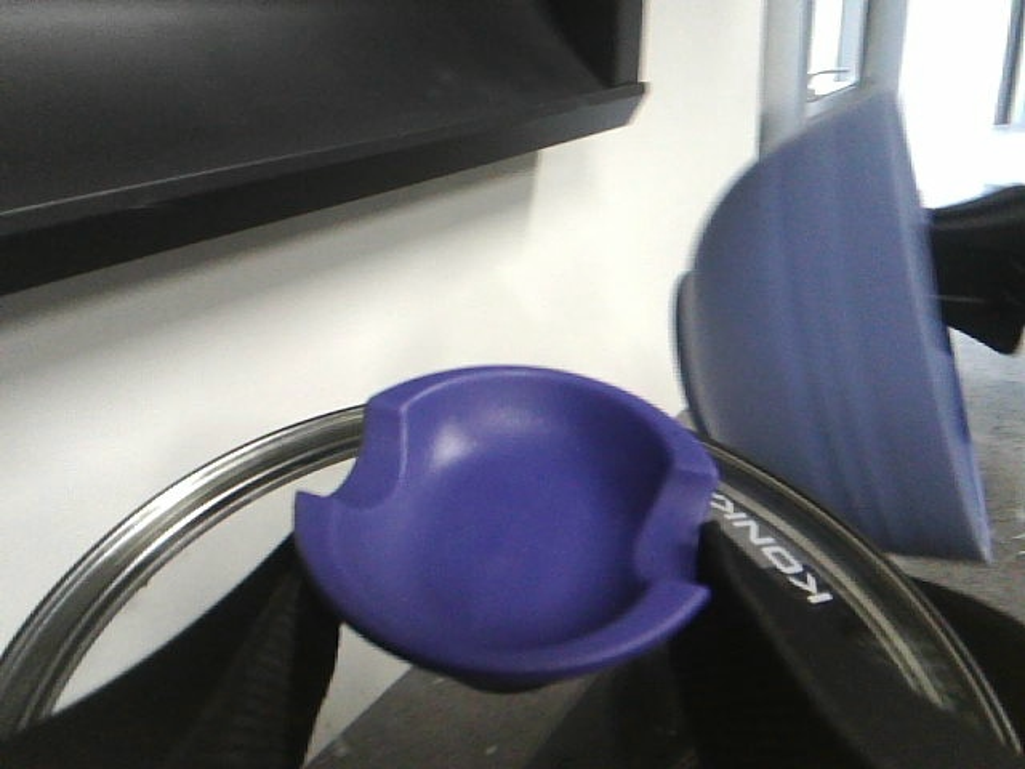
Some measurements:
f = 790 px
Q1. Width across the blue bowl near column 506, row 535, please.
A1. 5.3 centimeters.

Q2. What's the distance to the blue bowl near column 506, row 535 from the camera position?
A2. 11.3 centimeters.

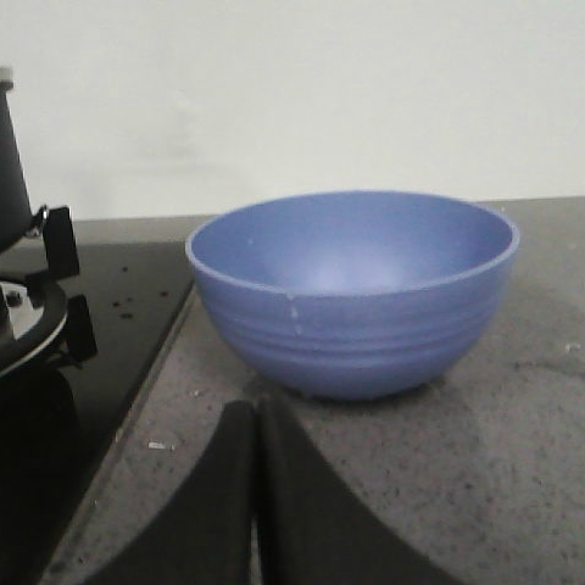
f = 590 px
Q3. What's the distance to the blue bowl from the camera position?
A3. 21.6 centimeters.

